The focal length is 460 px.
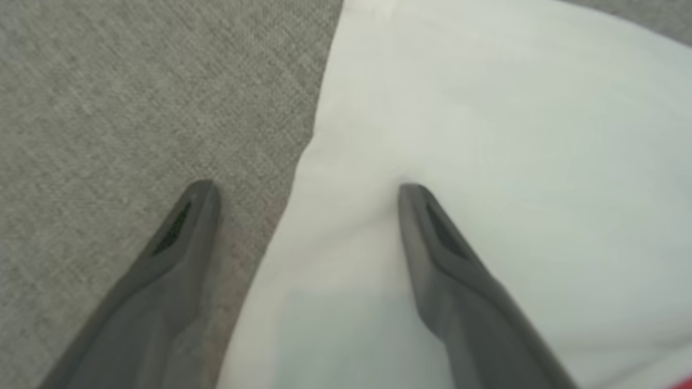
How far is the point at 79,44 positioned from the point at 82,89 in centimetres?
1.2

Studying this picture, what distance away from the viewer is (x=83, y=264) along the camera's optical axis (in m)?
0.09

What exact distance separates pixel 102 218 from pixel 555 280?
0.10m

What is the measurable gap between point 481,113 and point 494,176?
0.047 ft

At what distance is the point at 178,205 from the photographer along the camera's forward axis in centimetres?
9.0

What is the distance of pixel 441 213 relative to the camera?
93mm

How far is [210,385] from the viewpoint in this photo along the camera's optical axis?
0.09 m

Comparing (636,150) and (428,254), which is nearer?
(428,254)

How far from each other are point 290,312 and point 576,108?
78 mm

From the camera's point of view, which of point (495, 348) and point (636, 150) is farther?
point (636, 150)

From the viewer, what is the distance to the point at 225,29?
105mm

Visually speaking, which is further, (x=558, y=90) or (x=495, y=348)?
(x=558, y=90)

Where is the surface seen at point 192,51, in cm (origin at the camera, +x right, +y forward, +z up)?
(-3.6, 10.3, 3.3)

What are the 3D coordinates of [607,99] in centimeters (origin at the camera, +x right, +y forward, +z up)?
(5.9, 11.1, 2.2)

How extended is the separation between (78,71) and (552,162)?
4.29 inches

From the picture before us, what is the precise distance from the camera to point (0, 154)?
9.3 centimetres

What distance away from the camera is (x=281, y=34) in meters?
0.11

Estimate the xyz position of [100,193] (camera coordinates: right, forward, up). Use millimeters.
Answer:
(-53, 94, 0)

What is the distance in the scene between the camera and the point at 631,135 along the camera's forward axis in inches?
4.35

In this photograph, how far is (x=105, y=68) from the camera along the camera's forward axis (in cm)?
9.9
